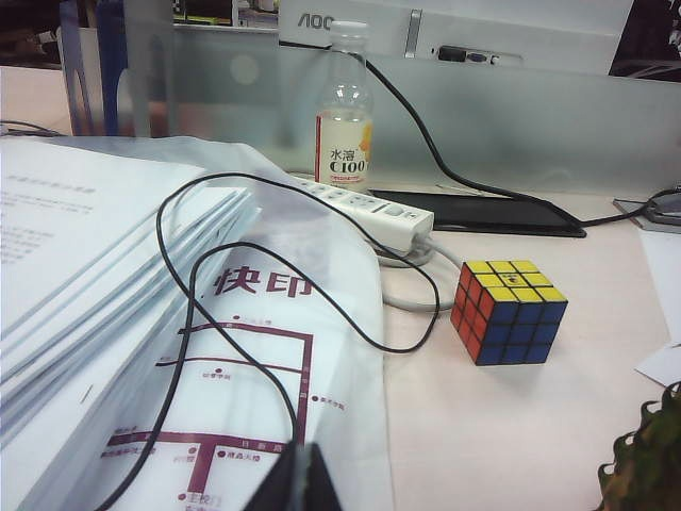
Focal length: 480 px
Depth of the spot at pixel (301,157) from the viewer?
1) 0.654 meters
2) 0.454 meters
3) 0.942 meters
1) 0.654 meters
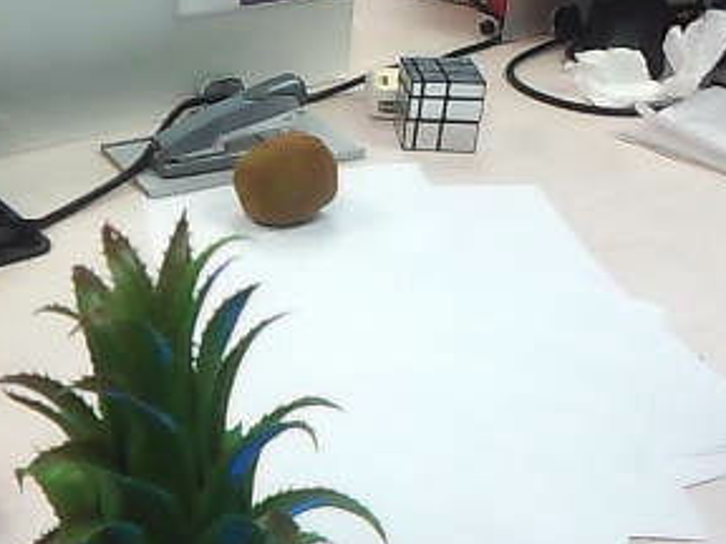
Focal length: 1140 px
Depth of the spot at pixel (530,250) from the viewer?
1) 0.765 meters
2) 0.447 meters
1) 0.765 meters
